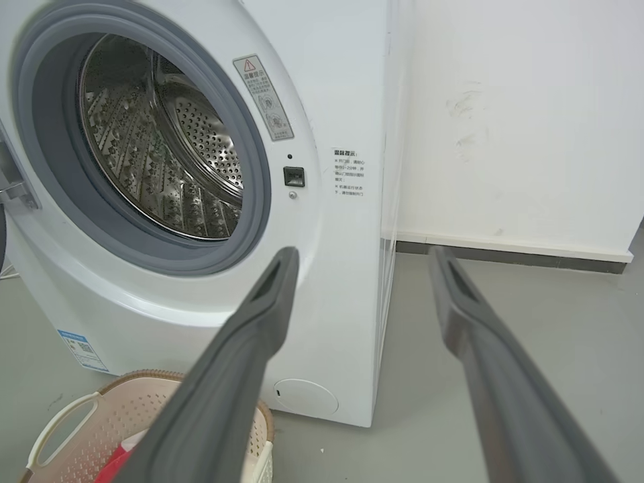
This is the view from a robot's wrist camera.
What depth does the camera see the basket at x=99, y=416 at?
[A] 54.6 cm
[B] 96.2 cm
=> A
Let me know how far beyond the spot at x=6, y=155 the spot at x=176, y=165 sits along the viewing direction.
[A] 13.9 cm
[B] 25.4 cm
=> B
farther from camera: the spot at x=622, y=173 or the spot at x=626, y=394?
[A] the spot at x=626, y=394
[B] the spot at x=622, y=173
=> B
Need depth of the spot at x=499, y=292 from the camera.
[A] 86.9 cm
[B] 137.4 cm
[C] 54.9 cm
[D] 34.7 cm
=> A
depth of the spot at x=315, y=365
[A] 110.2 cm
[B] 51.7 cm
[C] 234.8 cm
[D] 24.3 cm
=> B
